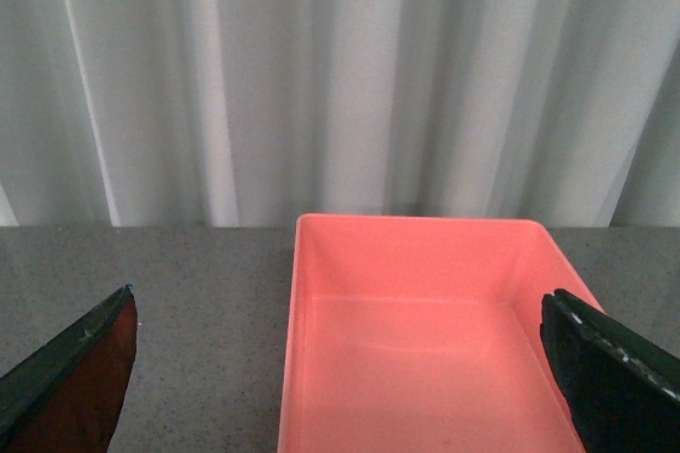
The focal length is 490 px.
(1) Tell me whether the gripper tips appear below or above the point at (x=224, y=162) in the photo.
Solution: Below.
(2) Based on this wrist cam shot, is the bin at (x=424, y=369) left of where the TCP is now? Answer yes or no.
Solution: no
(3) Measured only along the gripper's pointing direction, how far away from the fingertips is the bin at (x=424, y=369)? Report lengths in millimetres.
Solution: Approx. 236 millimetres.
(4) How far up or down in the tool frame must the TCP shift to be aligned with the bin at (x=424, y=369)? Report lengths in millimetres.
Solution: 302 millimetres down.
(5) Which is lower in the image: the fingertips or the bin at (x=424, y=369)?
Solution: The bin at (x=424, y=369).
